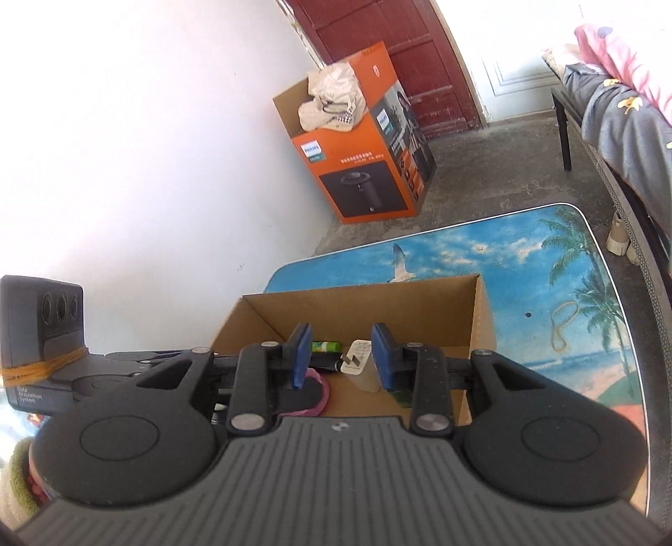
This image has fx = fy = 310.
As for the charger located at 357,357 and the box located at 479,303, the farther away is the charger.
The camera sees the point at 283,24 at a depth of 153.0 cm.
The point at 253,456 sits 4.7 cm from the camera.
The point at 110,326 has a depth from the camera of 73.5 cm.
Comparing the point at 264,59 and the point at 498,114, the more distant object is the point at 498,114.
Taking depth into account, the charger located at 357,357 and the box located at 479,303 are 15.5 cm apart.
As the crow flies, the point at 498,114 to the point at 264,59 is 139.9 cm.
